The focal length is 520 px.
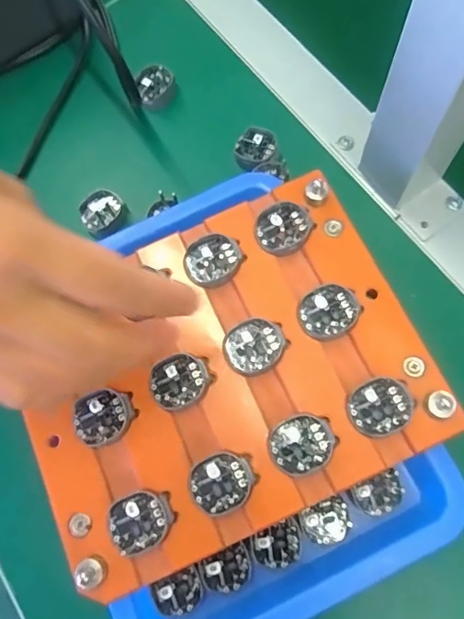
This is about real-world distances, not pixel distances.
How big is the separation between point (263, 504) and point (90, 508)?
7.9cm

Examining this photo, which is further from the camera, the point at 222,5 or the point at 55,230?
the point at 222,5

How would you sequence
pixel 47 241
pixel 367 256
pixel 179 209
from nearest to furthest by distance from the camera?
pixel 47 241 < pixel 367 256 < pixel 179 209

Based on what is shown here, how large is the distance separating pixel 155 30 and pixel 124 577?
1.231ft

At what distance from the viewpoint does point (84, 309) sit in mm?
172

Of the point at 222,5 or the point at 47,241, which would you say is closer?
the point at 47,241

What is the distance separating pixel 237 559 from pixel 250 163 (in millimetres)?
228

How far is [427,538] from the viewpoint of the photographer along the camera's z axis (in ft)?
0.80

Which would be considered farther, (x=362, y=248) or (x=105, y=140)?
(x=105, y=140)

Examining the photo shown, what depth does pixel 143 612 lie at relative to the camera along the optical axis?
253 millimetres

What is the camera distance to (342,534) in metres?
0.26

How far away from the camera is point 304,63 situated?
36.4 cm

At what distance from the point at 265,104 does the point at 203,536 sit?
32.1 cm

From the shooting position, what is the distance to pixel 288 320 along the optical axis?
0.26 meters

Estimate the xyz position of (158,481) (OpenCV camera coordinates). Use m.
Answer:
(-0.034, 0.080, 0.241)

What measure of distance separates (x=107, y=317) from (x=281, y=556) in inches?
6.27

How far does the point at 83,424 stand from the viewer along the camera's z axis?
247 mm

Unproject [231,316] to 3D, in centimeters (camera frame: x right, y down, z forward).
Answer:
(0.0, 0.3, 26.1)

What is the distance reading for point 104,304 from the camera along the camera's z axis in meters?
0.17

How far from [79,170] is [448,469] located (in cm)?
29.3

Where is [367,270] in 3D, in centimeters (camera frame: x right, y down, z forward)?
(6.8, -2.0, 25.9)

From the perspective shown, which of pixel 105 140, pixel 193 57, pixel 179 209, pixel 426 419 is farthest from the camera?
pixel 193 57

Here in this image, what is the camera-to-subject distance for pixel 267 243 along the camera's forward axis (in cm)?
26.5
